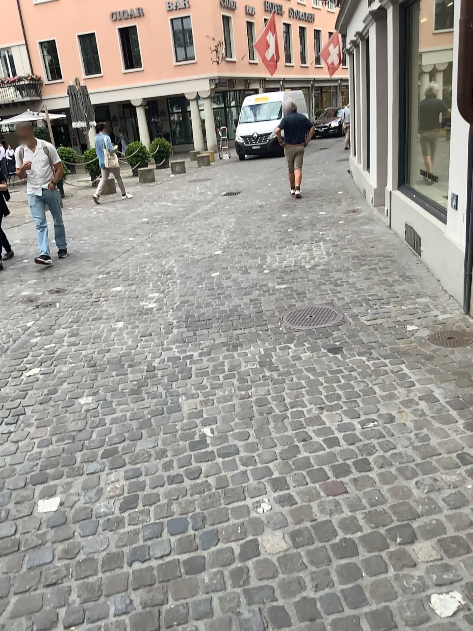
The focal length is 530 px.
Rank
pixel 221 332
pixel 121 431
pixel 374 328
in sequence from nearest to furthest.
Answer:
pixel 121 431 < pixel 374 328 < pixel 221 332

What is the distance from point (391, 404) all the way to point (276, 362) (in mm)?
938

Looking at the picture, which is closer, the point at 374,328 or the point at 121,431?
the point at 121,431

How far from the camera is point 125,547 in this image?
214cm

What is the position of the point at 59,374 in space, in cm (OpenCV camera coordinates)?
(-129, 48, 385)

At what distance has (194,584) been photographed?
75.3 inches

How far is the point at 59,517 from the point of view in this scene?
236cm

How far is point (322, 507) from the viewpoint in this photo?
2.20 metres

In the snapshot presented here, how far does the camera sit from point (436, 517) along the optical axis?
2.08 meters

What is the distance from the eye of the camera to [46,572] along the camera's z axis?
2064 mm

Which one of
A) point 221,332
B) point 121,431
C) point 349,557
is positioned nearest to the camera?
point 349,557

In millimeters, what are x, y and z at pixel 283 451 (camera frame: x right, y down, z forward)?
(240, 715, 2637)

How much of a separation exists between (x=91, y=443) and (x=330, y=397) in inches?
54.6

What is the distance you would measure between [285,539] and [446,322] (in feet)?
7.90

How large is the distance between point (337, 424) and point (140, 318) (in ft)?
8.26

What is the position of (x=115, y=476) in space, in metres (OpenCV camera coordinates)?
(-0.59, 0.83, 2.61)

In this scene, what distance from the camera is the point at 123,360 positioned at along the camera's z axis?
398cm

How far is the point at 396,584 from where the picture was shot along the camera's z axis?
181cm

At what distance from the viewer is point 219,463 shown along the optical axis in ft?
8.55

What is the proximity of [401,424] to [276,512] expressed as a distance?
90 centimetres

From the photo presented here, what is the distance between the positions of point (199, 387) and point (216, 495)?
3.68ft
